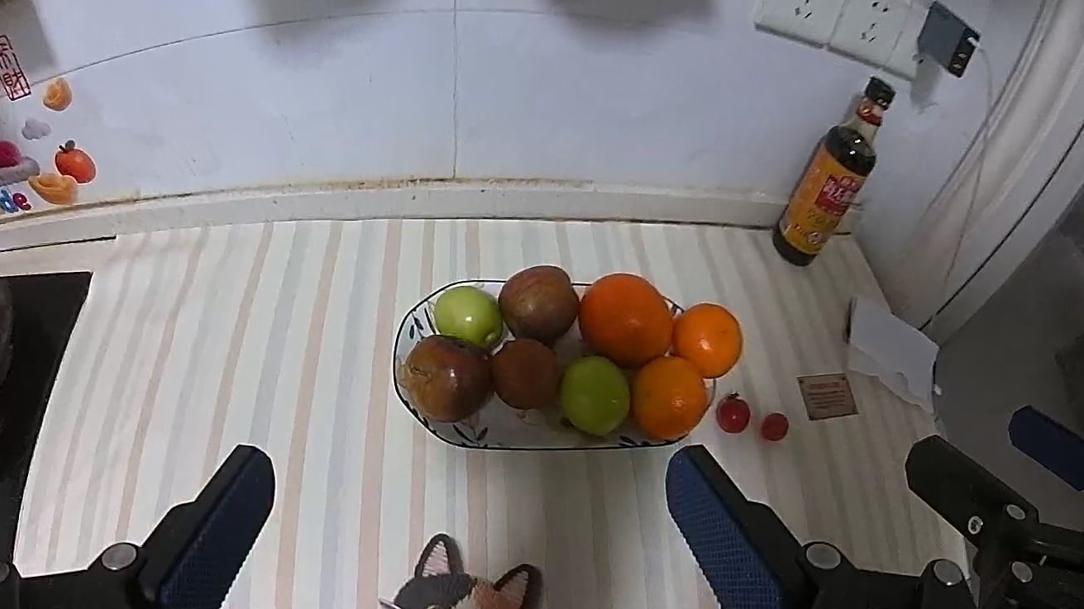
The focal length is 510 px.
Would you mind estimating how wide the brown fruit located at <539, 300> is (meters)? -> Roughly 0.061m
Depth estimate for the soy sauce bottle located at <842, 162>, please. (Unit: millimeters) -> Roughly 393mm
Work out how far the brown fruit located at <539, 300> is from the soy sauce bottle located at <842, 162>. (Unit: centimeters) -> Roughly 35.0cm
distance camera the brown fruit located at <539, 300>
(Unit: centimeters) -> Roughly 39.5cm
